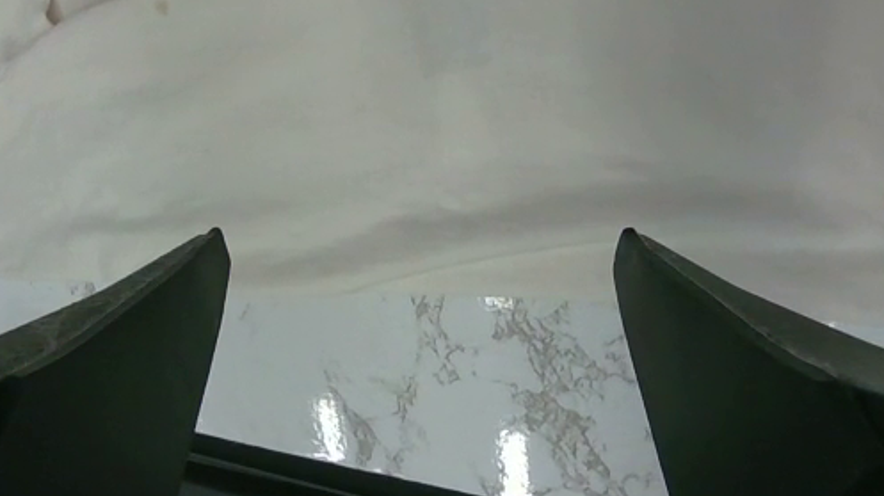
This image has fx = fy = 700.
### sideways offset the white cloth at (692, 18) vs gripper
a. right 88 millimeters
b. left 88 millimeters
a. right 88 millimeters

### Determine the axial distance between the fingertips and the white cloth at (692, 18).
a. 97 millimeters
b. 259 millimeters
c. 158 millimeters
a. 97 millimeters

